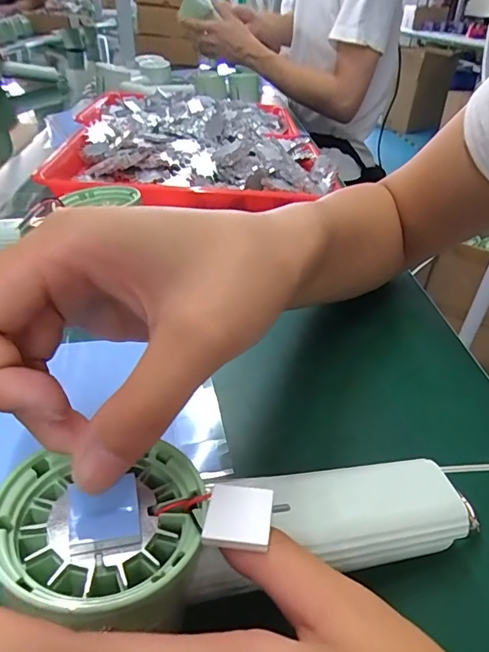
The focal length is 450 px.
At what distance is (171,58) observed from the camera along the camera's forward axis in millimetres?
1464

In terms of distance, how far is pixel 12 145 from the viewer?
1.18 m

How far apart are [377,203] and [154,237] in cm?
22.5

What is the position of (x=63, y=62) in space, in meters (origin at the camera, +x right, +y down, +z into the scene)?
(-0.613, -0.898, 1.648)

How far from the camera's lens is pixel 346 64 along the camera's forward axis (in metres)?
0.89

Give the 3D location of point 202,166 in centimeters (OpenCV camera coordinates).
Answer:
(-4.6, -18.1, 52.9)

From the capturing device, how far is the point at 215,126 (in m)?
0.58

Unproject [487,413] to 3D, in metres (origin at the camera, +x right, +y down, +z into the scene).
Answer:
(0.151, 0.054, 0.263)

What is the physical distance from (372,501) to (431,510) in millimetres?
26

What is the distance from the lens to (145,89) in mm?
933

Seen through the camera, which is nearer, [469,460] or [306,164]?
[469,460]

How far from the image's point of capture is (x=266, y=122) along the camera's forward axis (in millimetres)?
736

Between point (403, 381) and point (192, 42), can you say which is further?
point (192, 42)

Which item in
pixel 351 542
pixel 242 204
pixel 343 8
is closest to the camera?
pixel 351 542

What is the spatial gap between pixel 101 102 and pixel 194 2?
481 mm

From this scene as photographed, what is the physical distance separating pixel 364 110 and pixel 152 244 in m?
1.04

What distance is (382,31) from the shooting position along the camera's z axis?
0.88 meters

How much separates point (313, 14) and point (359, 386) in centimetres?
96.5

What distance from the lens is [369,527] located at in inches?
6.54

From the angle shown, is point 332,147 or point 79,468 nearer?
point 79,468

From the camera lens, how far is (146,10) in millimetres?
1372

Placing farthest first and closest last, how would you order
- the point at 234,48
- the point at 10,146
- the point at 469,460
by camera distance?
the point at 10,146, the point at 234,48, the point at 469,460

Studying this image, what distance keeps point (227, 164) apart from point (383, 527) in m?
0.45
